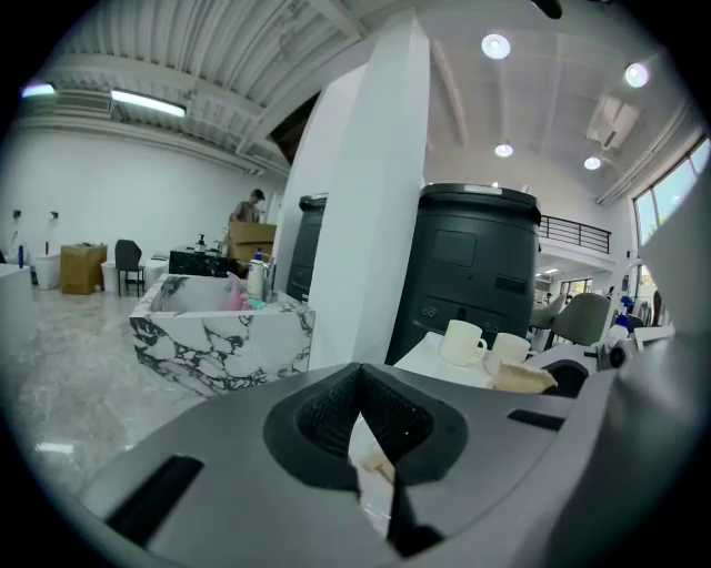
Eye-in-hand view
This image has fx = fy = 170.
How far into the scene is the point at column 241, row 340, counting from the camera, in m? Maybe 0.340 meters.
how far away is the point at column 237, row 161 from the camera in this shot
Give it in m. The depth is 2.375 meters.
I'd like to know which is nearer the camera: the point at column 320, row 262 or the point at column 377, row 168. The point at column 377, row 168 is nearer.
